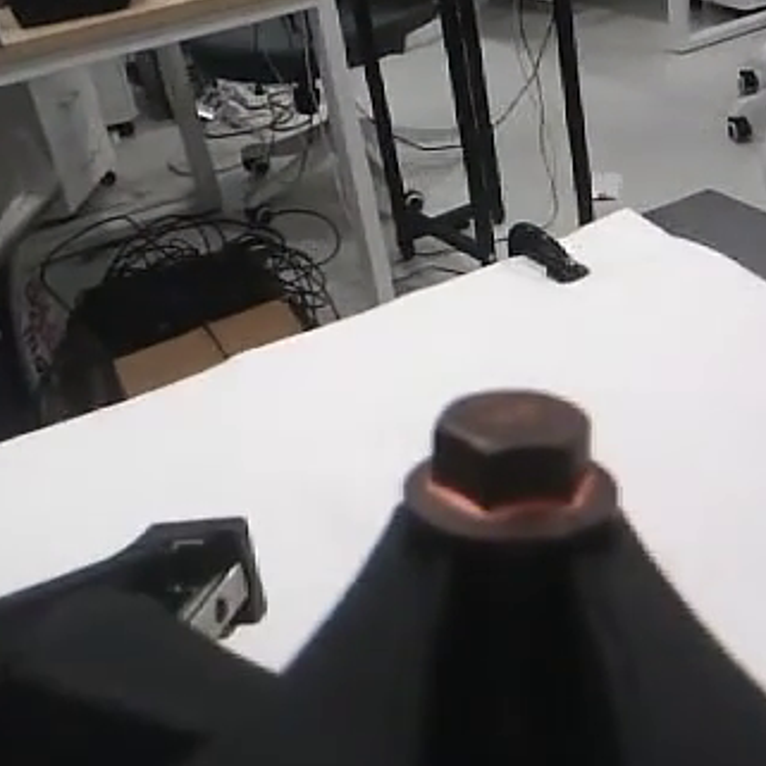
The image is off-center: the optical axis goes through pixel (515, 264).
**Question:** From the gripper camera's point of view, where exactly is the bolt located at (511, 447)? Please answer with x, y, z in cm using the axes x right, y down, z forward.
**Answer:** (0.0, 1.6, 10.4)

